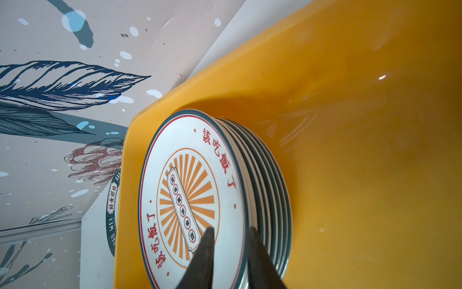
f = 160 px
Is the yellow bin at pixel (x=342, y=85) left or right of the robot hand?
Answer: right
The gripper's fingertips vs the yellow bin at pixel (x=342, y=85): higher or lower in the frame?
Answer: lower
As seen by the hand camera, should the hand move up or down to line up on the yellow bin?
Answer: up
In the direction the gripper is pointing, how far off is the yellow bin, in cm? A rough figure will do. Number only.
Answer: 7
